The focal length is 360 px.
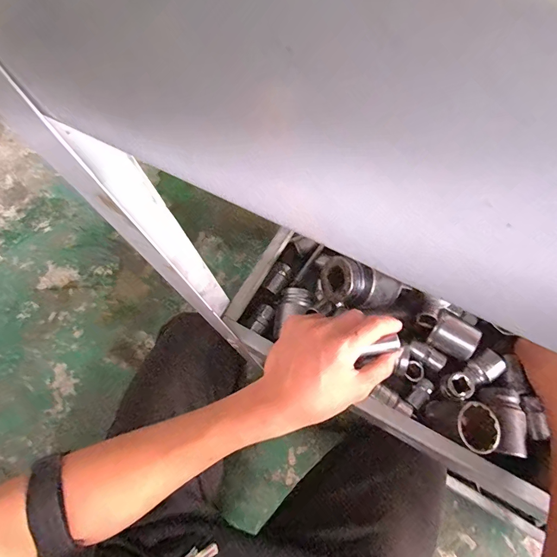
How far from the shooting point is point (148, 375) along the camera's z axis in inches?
22.93

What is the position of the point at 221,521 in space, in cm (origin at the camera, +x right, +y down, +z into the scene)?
(-6.8, 29.3, 43.6)

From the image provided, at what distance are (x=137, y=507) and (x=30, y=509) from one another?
7.4cm

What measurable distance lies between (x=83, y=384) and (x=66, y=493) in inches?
24.78

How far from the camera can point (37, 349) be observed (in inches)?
33.70

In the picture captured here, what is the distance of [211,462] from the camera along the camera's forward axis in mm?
299

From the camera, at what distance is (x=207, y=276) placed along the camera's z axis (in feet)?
0.961

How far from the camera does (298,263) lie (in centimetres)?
42.3

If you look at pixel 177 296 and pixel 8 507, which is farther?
pixel 177 296

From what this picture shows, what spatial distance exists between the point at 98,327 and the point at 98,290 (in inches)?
4.10

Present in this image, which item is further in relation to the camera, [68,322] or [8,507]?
[68,322]

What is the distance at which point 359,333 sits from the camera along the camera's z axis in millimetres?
288

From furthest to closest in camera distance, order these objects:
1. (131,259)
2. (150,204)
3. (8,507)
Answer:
(131,259), (8,507), (150,204)

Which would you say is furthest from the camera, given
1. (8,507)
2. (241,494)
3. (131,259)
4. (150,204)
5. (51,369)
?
(131,259)

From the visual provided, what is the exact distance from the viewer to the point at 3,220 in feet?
3.382

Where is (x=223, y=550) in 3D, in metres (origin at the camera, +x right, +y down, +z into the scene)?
(-0.062, 0.308, 0.410)

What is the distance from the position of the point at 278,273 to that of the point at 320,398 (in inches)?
6.32

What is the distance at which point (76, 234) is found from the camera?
3.216 ft

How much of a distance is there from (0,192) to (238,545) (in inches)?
45.98

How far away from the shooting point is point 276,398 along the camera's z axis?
0.974 feet

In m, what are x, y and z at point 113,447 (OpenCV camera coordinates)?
(-0.136, 0.140, 0.299)

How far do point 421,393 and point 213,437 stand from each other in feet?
0.674

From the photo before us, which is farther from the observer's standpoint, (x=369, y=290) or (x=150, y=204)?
(x=369, y=290)
